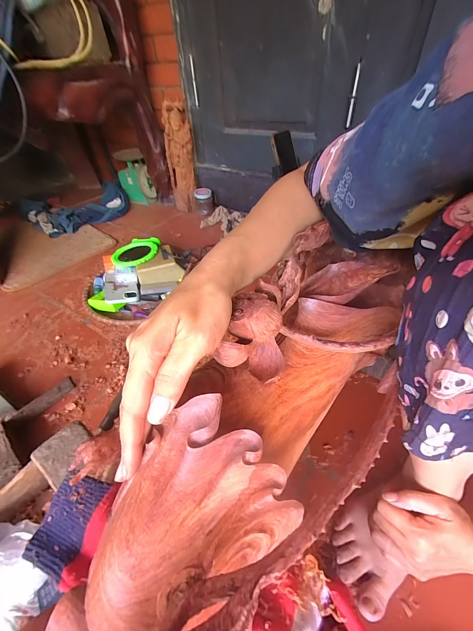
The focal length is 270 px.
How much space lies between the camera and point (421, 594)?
1.067ft

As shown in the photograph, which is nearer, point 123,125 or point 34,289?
point 34,289

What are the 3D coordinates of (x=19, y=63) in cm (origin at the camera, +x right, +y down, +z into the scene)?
(-49.3, -57.1, 61.1)

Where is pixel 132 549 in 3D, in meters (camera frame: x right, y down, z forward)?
(-0.055, 0.123, 0.141)

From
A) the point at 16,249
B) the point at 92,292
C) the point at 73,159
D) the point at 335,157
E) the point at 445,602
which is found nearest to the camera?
the point at 335,157

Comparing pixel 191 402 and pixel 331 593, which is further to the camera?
pixel 331 593

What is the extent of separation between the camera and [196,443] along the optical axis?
16.9cm

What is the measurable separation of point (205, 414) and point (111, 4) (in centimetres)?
113.1

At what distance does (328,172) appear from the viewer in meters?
0.260

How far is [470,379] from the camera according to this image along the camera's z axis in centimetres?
17.4

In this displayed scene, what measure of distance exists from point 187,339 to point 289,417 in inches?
4.66

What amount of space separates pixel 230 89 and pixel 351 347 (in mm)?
1041

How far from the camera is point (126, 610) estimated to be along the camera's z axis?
13.1 cm

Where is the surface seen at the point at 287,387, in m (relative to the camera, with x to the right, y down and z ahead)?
(0.045, 0.064, 0.239)

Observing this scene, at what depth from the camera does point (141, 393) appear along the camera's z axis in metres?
0.172

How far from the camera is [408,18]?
0.584 meters

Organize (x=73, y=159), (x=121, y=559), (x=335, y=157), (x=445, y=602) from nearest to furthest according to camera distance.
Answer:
(x=121, y=559) → (x=335, y=157) → (x=445, y=602) → (x=73, y=159)

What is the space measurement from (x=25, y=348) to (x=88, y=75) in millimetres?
726

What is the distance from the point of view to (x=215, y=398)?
179 millimetres

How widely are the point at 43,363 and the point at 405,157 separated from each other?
0.716 metres

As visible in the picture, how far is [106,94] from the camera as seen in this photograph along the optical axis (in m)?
0.832

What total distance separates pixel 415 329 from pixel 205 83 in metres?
1.074

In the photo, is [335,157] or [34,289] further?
[34,289]
